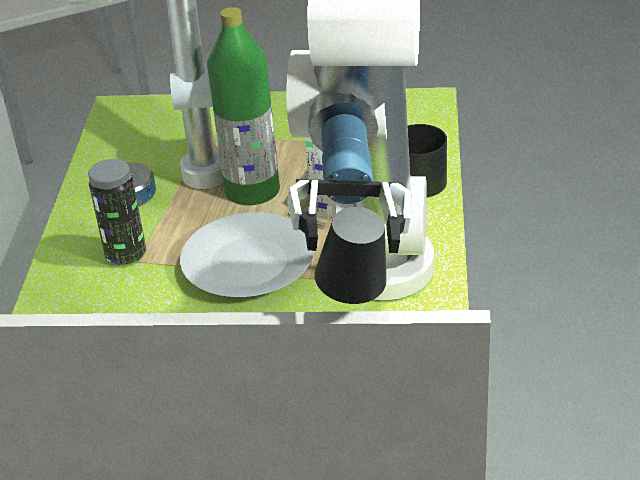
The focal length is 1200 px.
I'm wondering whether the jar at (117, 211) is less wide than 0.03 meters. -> No
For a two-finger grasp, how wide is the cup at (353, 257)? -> Approximately 0.07 meters
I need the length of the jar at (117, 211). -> Approximately 0.16 meters
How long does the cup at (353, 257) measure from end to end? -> Approximately 0.10 meters
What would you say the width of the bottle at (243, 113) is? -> Approximately 0.09 meters
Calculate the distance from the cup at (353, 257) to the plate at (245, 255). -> Approximately 0.54 meters
